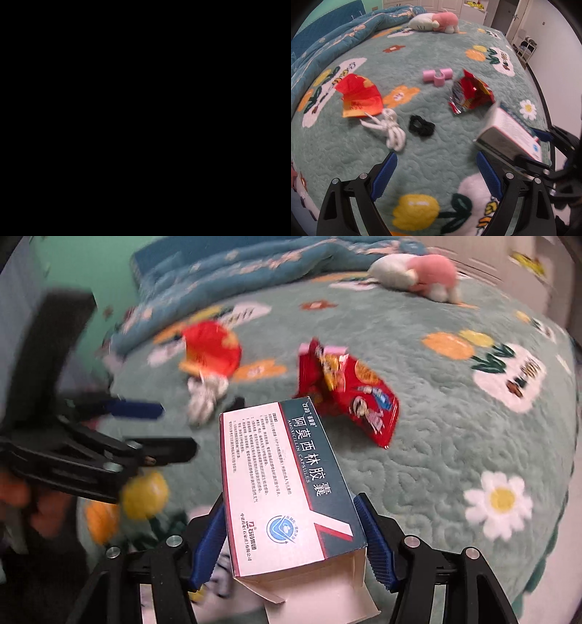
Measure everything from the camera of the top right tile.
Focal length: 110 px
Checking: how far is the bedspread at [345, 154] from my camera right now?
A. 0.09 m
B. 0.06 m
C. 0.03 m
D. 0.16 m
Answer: D.
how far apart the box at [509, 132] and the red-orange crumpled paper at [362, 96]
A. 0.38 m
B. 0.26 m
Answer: B.
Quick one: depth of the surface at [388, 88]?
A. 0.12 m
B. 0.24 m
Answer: B.
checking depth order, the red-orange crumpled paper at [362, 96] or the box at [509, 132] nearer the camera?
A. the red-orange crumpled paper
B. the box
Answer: B.
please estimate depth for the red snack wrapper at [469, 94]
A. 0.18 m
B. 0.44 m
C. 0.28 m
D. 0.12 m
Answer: A.
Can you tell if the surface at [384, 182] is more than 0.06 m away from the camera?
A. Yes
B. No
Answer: A.
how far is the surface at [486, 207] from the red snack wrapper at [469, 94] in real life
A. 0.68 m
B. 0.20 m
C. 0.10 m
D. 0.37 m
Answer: B.
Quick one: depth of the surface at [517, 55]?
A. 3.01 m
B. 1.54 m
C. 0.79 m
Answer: B.
